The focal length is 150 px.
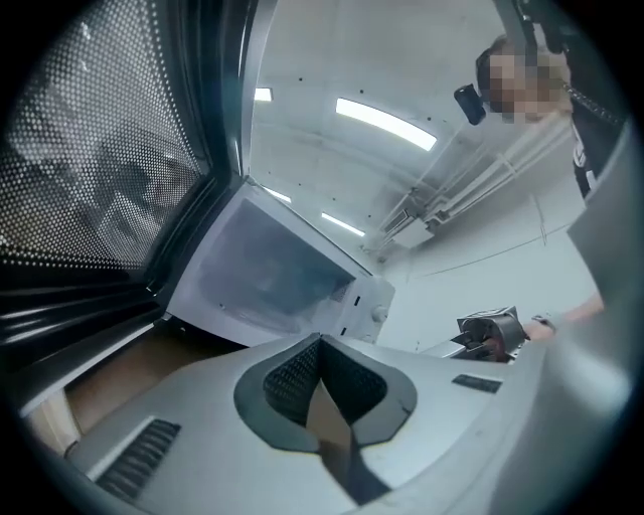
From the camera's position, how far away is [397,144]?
6.243ft

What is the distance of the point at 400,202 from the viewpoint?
8.525ft

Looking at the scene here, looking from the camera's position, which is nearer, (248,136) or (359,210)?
(248,136)

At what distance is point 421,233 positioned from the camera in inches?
105.58

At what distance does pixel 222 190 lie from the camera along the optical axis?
16.1 centimetres

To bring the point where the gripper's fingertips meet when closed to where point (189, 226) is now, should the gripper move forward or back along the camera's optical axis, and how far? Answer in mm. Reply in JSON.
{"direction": "forward", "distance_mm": 30}

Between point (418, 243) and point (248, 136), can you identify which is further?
point (418, 243)

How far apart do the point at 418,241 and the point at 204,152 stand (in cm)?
355.5

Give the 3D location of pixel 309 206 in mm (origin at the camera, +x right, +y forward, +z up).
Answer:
(-380, 4420, 1545)

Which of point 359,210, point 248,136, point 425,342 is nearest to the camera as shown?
point 248,136

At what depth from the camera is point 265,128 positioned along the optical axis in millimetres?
2507

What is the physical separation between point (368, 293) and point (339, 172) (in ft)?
10.50

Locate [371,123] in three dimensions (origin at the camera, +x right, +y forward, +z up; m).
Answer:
(0.560, 1.335, 1.524)

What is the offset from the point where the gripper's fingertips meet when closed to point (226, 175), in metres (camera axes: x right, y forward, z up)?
(-0.120, 0.039, 0.151)

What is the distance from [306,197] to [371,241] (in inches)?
90.91

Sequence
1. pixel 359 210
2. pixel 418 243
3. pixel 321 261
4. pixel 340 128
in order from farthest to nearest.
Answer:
pixel 359 210 > pixel 418 243 > pixel 340 128 > pixel 321 261

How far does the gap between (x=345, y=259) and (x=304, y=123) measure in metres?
3.10

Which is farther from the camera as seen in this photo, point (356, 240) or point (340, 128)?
point (356, 240)

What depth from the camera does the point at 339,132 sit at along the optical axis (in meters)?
2.15

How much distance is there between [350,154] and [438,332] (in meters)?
3.19

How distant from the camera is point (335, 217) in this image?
164.96 inches

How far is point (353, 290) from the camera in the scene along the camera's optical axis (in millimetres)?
333

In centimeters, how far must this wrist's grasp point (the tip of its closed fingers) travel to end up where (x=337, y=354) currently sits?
2.9

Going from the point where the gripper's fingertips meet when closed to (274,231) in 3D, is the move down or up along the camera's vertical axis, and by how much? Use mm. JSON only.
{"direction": "up", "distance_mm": 98}

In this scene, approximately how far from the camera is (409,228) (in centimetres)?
273.4

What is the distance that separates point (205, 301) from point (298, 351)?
8.43 inches

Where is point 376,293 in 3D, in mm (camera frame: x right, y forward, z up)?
(127, 336, -82)
